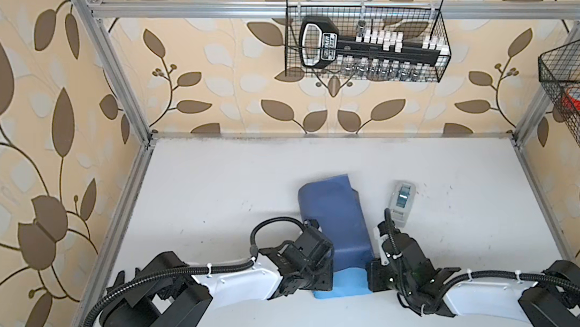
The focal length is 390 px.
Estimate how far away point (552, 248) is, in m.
0.987
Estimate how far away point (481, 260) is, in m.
0.962
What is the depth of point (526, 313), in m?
0.488
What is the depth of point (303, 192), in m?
1.010
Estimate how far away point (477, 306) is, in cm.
60.1
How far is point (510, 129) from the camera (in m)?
1.248
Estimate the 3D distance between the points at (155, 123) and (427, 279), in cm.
94.3
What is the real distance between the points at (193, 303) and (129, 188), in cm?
81.6
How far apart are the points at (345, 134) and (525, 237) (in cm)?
57.9
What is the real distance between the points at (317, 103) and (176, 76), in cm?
40.6
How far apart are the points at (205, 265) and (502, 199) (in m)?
0.877
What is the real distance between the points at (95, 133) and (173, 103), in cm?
26.1
